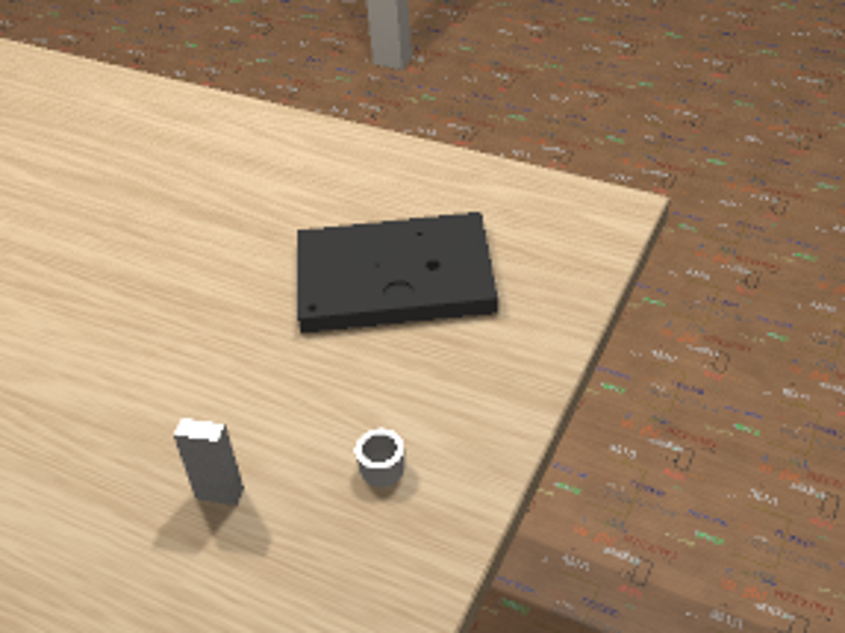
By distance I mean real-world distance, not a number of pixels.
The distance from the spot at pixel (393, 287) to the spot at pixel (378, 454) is 16.8 cm.
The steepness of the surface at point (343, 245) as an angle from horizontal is 0 degrees.
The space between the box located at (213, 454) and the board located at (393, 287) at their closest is 15.7 cm.
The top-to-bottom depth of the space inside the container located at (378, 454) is 2.0 cm.
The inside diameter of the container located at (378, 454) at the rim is 2.6 cm.
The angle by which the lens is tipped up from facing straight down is 44 degrees.
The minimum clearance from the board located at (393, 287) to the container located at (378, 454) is 12.8 cm.
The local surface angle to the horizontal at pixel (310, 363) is 0 degrees.
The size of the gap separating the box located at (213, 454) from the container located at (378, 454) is 8.4 cm.
